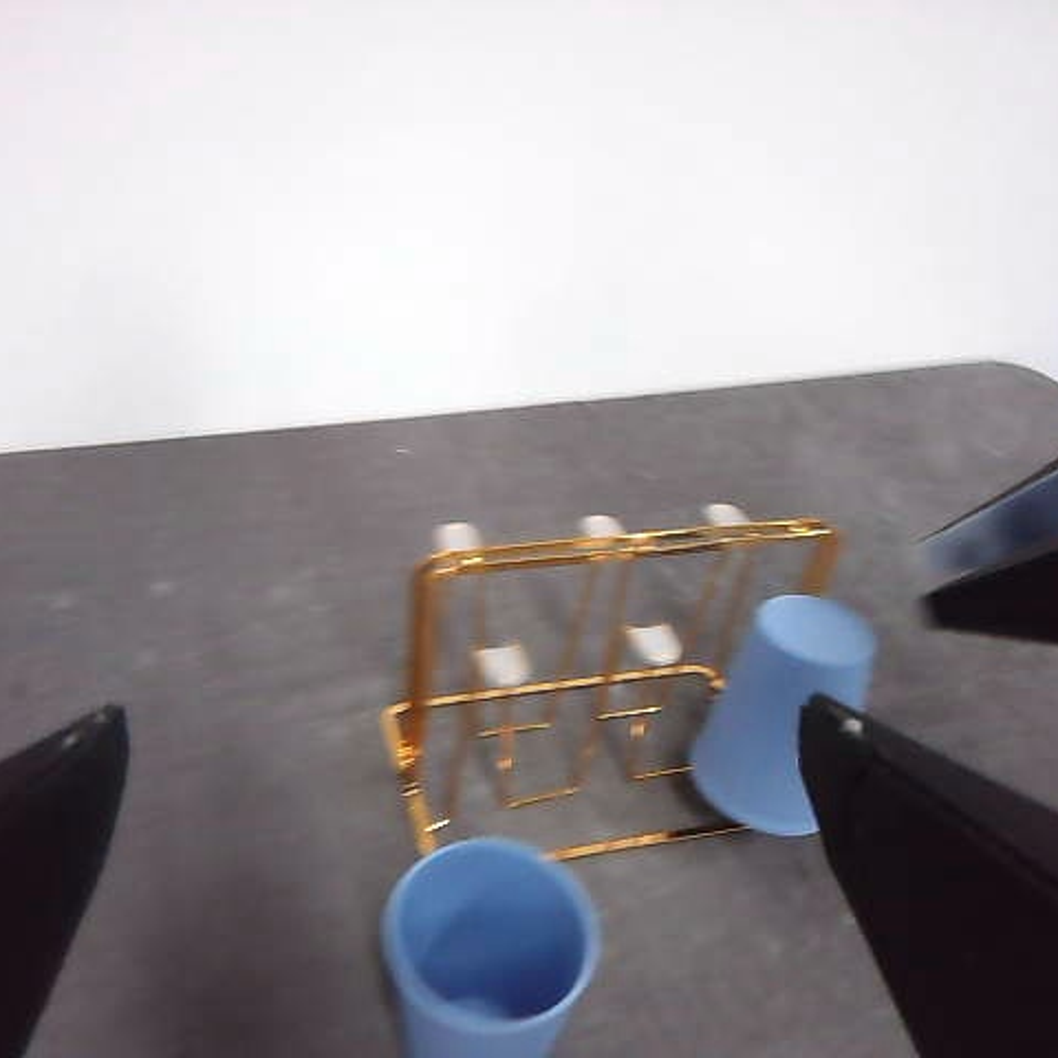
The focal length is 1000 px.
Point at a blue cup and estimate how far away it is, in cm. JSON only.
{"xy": [490, 942], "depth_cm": 44.8}
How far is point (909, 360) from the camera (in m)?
1.076
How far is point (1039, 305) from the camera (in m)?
1.087
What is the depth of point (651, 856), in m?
0.562
